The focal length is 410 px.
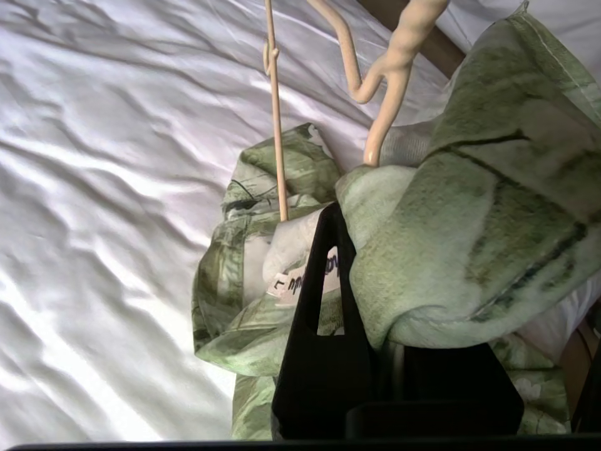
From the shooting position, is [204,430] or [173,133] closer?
[204,430]

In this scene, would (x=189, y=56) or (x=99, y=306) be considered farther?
(x=189, y=56)

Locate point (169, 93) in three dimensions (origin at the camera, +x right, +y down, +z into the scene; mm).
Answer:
(-134, -136, 427)

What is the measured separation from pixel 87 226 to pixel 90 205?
21 millimetres

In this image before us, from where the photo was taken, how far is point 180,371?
1.025ft

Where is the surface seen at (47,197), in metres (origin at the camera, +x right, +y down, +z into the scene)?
(-0.216, -0.024, 0.360)

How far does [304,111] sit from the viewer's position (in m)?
0.454

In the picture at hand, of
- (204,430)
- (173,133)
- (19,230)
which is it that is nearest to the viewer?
(204,430)

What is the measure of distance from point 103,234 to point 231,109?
0.179m

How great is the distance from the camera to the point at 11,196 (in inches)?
13.94

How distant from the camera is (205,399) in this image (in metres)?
0.299

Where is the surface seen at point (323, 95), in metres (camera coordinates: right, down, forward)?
(0.027, -0.154, 0.481)

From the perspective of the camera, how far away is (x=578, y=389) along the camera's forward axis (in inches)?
15.64

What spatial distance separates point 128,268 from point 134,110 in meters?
0.163

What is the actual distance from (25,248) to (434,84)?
50.3 cm

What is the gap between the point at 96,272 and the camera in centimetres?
34.2

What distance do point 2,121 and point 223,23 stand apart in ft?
0.841

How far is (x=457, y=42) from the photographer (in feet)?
3.387

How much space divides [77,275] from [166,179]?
0.113 meters

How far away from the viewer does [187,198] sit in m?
0.387

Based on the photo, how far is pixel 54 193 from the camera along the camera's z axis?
0.363m

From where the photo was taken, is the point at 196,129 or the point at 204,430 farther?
the point at 196,129

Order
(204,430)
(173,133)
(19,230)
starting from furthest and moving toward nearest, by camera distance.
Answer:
(173,133), (19,230), (204,430)
